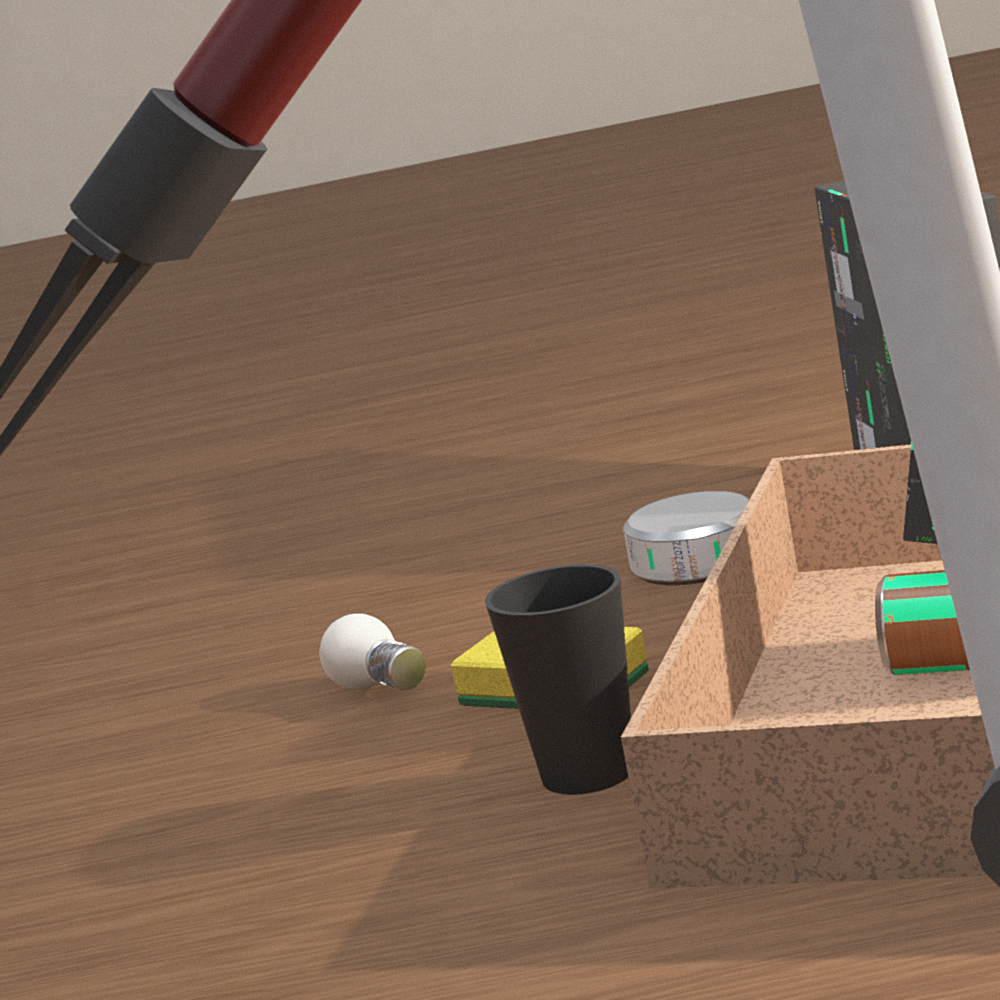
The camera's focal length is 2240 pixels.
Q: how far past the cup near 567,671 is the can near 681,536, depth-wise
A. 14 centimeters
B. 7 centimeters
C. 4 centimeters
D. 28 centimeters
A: D
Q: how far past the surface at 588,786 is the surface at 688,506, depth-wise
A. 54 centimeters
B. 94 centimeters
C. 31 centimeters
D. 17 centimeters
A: C
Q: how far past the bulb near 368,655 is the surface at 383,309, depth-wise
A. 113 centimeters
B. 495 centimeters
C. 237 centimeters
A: A
